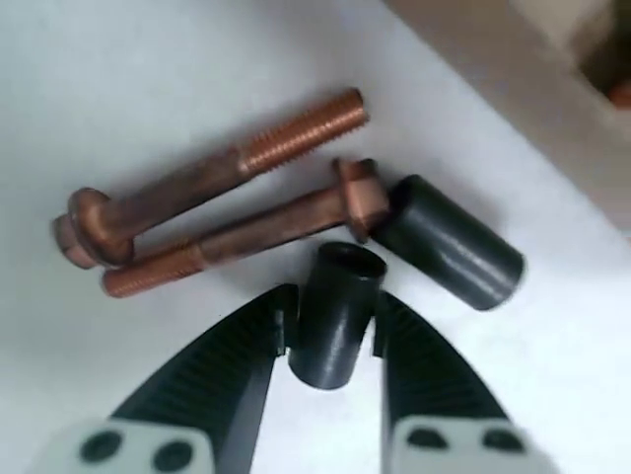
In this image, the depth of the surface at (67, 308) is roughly 0.13 metres.
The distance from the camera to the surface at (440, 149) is 0.11 metres.
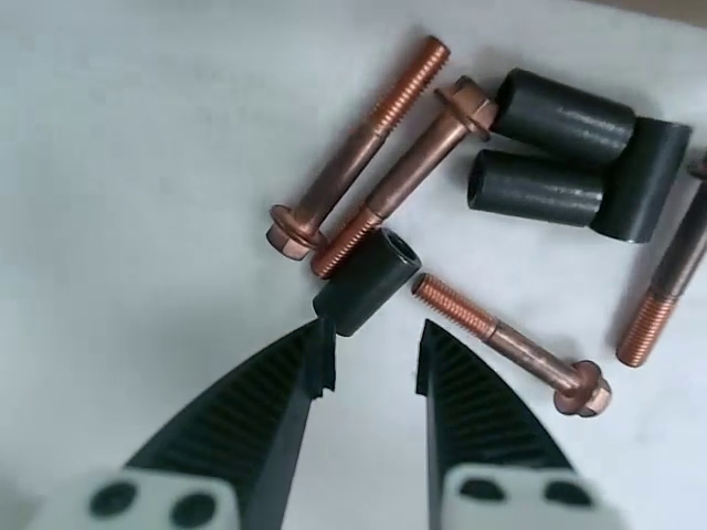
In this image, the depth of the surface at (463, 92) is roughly 0.13 metres.
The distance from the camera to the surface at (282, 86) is 0.15 metres.
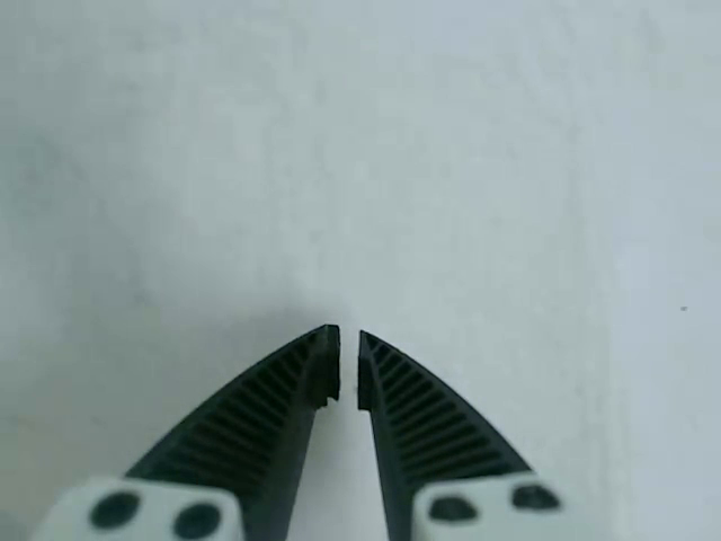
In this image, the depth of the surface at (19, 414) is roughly 0.13 metres.
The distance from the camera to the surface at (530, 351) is 0.14 metres.
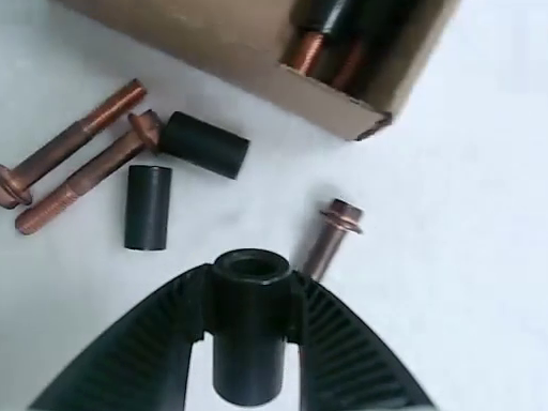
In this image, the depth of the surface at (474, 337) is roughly 0.21 metres.
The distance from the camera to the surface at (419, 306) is 0.20 metres.
